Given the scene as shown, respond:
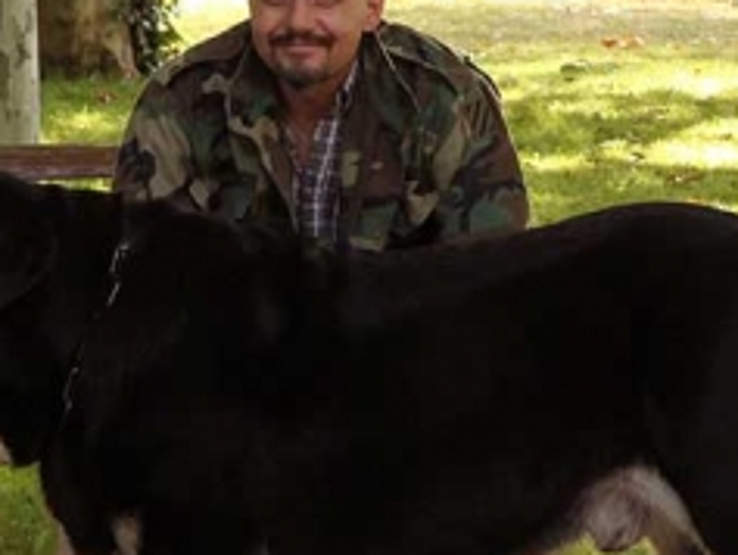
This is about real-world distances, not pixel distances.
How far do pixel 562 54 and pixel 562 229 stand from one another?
10.6 meters

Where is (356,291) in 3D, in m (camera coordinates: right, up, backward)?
(-0.02, -0.03, -6.36)

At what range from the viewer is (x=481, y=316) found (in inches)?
250

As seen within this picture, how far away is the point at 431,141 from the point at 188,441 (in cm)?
111

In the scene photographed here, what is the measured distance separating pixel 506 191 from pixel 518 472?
0.97 metres

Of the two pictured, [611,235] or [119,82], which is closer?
[611,235]

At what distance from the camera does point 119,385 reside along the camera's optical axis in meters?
6.23

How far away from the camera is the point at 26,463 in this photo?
20.9ft

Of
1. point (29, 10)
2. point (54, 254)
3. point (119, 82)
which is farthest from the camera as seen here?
point (119, 82)

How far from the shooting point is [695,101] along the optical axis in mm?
14779

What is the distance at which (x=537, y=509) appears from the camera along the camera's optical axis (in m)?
6.37

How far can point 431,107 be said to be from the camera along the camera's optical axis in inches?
278

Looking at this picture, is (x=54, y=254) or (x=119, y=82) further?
(x=119, y=82)

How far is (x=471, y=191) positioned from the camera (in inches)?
281

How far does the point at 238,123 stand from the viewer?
6970mm

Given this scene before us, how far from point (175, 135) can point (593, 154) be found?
6.57 m

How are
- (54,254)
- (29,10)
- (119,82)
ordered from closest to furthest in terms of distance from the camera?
(54,254), (29,10), (119,82)

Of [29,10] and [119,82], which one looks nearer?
[29,10]

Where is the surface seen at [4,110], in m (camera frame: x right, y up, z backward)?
(-1.14, 0.52, -10.43)

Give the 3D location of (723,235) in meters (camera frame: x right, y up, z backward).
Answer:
(0.66, 0.08, -6.28)

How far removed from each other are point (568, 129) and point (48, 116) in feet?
7.26

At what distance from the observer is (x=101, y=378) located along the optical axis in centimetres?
624

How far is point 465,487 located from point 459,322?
315 millimetres
